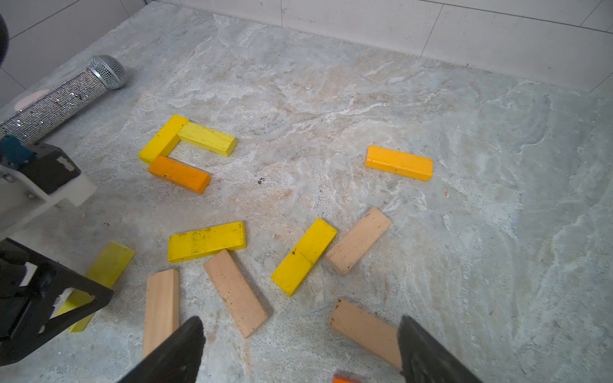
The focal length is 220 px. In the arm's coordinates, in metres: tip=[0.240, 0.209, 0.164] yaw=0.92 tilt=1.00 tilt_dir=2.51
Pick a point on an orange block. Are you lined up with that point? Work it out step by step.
Orange block: pixel (167, 169)
Going straight down, the gripper lands at: (302, 334)
Error right in the image ≈ -0.196 m
Error up in the image ≈ 0.194 m
Image right, in the arm's axes = (cos(yaw), sin(yaw)) = (cos(0.92), sin(0.92)) = (0.606, 0.796)
Image up, in the arm's axes = (-sin(yaw), cos(yaw)) = (-0.796, 0.606)
Move = error right * image right + error up * image up = -0.196 * (0.606, 0.796) + 0.194 * (-0.796, 0.606) = (-0.273, -0.038) m
New position = tip + move = (0.240, 0.209) + (-0.273, -0.038) = (-0.033, 0.171) m
Distance to move = sqrt((-0.273)^2 + (-0.038)^2) = 0.276 m
Lined up (within 0.02 m)? 0.276 >= 0.02, so no
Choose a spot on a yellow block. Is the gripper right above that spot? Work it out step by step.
Yellow block: pixel (297, 265)
Going straight down, the gripper lands at: (302, 334)
Error right in the image ≈ -0.006 m
Error up in the image ≈ 0.064 m
Image right, in the arm's axes = (cos(yaw), sin(yaw)) = (cos(0.92), sin(0.92)) = (0.606, 0.796)
Image up, in the arm's axes = (-sin(yaw), cos(yaw)) = (-0.796, 0.606)
Move = error right * image right + error up * image up = -0.006 * (0.606, 0.796) + 0.064 * (-0.796, 0.606) = (-0.055, 0.034) m
New position = tip + move = (0.240, 0.209) + (-0.055, 0.034) = (0.185, 0.243) m
Distance to move = sqrt((-0.055)^2 + 0.034^2) = 0.065 m
Lined up (within 0.02 m)? 0.065 >= 0.02, so no
